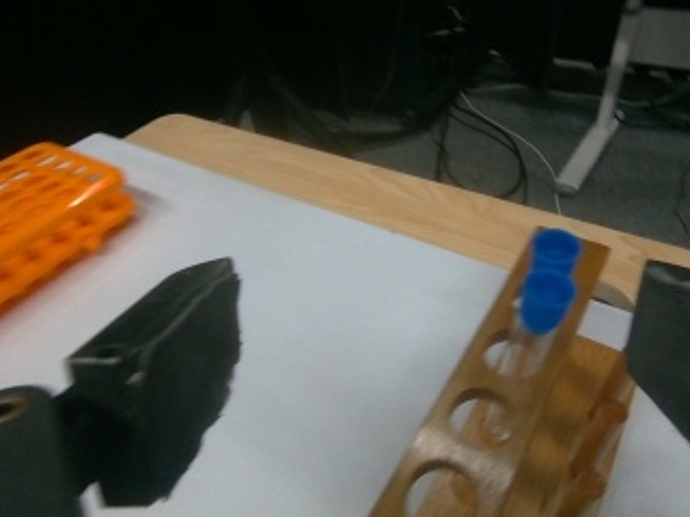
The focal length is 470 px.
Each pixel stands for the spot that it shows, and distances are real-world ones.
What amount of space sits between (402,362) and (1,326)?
0.946ft

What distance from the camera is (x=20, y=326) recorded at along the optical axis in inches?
13.81

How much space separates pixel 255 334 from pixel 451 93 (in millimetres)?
1642

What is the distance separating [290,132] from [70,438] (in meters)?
1.66

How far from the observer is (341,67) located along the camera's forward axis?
1.44m

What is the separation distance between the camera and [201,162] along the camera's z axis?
520 mm

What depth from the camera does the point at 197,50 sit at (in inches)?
55.41

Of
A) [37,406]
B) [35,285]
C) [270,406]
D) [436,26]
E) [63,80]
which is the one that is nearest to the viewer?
[37,406]

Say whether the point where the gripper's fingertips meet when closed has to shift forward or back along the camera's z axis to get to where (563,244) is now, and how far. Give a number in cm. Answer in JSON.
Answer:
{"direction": "forward", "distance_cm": 4.6}

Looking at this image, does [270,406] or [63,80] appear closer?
[270,406]

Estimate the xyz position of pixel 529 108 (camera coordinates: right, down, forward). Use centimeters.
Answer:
(68.9, -55.9, 169.1)

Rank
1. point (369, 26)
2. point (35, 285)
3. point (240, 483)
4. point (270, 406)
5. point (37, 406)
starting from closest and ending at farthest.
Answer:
point (37, 406) < point (240, 483) < point (270, 406) < point (35, 285) < point (369, 26)

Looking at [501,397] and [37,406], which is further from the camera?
[501,397]

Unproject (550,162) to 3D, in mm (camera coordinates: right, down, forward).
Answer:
(658, -306, 1441)

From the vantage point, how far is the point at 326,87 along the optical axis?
4.886 ft

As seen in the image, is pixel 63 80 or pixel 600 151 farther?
pixel 600 151

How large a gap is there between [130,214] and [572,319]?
381mm

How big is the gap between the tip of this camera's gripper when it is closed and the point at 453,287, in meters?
0.21

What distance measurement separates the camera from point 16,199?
0.38m

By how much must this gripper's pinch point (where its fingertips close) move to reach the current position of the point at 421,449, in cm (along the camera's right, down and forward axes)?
(0.7, 5.8, 4.4)

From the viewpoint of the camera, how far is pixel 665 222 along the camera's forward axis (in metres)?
1.18

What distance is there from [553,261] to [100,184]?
1.169 ft

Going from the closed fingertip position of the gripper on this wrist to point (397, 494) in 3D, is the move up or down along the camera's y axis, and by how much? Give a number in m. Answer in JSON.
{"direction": "down", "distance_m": 0.068}

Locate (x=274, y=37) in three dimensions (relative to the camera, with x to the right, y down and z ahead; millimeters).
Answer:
(-211, -679, 1458)

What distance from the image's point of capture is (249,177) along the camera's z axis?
483 mm

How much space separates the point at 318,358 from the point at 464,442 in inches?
5.81

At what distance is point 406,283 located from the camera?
32.3 centimetres
